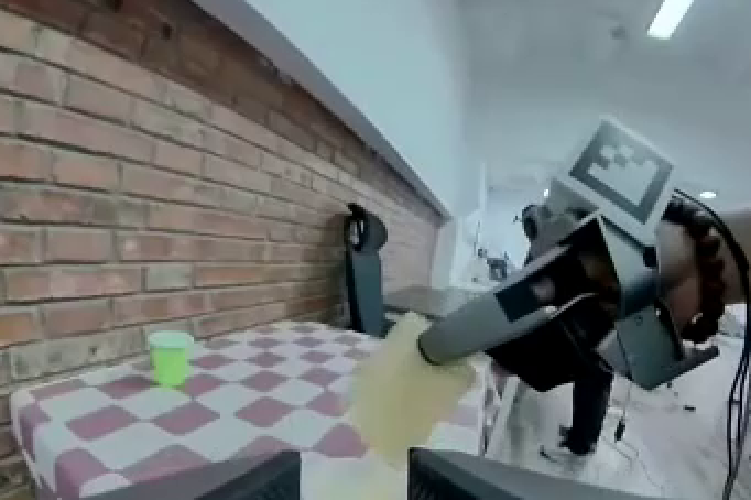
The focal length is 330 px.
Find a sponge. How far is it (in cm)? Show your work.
Pixel: (401, 395)
Edges: (368, 358), (440, 420)
Size in the image = √((440 - 368)² + (420 - 358)²) = 95 px
Actual size ≈ 6.4 cm
Depth = focal length · actual size / size in the image = 330 · 6.4 / 95 = 22.2 cm
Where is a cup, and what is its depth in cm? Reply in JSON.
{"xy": [172, 349], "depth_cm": 48.9}
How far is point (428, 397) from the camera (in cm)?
20.7
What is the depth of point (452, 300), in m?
2.210
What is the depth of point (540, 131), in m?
3.160
